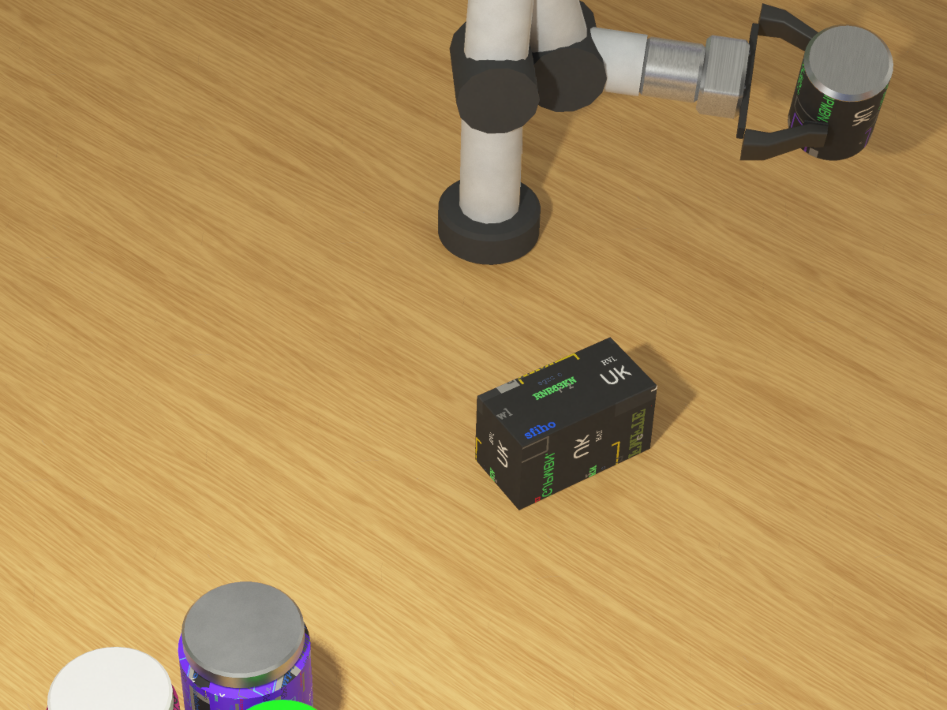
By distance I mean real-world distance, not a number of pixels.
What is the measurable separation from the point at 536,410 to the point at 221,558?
26.6 centimetres

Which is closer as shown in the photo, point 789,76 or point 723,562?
point 723,562

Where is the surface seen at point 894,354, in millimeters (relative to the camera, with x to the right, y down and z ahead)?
(354, 0, 1883)

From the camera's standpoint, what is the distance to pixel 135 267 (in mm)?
1940

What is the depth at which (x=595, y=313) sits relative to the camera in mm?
1911

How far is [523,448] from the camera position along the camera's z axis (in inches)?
66.91

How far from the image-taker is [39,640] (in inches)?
64.91

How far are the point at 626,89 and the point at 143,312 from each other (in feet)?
1.480

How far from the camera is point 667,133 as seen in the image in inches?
82.13

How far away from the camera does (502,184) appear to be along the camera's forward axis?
1.909 metres

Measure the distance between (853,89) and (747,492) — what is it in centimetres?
34.7

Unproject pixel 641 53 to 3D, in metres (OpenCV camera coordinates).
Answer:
(0.141, -0.254, 1.885)

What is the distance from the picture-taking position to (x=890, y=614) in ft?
5.522

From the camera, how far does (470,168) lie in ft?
6.244

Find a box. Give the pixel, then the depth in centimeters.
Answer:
[564,422], 171.6 centimeters

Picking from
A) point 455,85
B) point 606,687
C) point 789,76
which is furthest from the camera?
point 789,76

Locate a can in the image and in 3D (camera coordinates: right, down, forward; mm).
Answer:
(842, 88), at (303, -219, 1838)

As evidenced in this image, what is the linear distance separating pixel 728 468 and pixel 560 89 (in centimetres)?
35.8

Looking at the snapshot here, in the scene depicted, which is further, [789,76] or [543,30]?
[789,76]
